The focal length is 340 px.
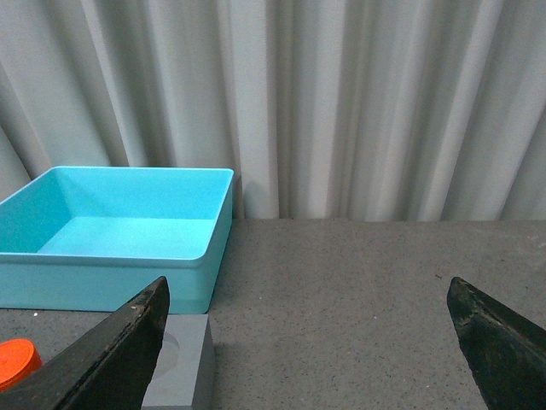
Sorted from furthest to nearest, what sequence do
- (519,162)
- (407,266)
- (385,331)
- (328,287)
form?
(519,162), (407,266), (328,287), (385,331)

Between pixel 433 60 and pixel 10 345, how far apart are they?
0.62m

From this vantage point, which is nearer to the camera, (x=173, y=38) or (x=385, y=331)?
(x=385, y=331)

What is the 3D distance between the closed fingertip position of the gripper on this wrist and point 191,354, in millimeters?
237

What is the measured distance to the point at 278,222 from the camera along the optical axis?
2.044 feet

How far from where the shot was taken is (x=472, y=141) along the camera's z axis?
565 mm

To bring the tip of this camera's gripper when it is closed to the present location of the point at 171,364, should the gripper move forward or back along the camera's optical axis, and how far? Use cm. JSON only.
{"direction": "forward", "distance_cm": 20.4}

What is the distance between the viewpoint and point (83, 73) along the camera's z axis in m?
0.53

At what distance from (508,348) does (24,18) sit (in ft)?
2.04

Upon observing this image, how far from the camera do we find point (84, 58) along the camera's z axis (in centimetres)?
51.2

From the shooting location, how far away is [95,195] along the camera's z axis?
609 mm

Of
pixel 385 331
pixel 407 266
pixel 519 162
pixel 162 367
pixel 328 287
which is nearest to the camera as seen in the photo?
pixel 162 367

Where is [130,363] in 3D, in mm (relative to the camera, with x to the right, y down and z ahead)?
(-33, 35, 77)

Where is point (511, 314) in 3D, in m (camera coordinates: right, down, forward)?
(0.057, 0.025, 0.080)

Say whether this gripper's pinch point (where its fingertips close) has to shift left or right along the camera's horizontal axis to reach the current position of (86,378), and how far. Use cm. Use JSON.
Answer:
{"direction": "left", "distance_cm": 4.3}

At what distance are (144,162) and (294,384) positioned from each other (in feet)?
1.43

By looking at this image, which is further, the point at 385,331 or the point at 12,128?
the point at 12,128

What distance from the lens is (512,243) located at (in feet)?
1.87

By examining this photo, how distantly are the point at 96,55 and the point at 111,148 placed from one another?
0.15m

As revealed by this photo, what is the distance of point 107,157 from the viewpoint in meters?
0.59

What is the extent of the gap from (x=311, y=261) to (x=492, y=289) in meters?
0.26

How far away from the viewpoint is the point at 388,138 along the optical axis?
55.9cm

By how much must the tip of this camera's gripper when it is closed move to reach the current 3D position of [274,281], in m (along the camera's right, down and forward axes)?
(-0.007, 0.081, 0.387)

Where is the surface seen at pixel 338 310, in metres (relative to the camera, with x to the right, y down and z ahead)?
(0.084, 0.131, 0.440)

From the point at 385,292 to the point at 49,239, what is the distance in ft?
1.80

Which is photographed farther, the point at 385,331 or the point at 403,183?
the point at 403,183

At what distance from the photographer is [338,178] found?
0.61m
